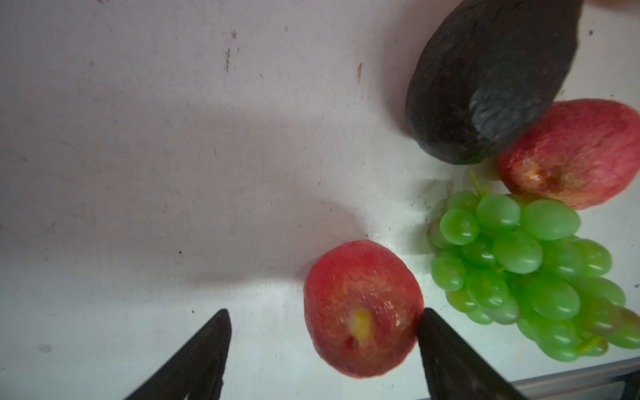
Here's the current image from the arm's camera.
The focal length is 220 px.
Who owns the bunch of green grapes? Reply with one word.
Unknown
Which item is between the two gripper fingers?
A red, apple-like fruit
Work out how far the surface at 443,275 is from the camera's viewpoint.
Around 12.4 centimetres.
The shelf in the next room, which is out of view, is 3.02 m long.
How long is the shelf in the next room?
The shelf in the next room is 3.02 m long.
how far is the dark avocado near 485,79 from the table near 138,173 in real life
Around 15.5 centimetres.
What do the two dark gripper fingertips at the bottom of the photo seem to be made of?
They seem to be made of black rubber or plastic.
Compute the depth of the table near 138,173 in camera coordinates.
Around 10.9 centimetres.
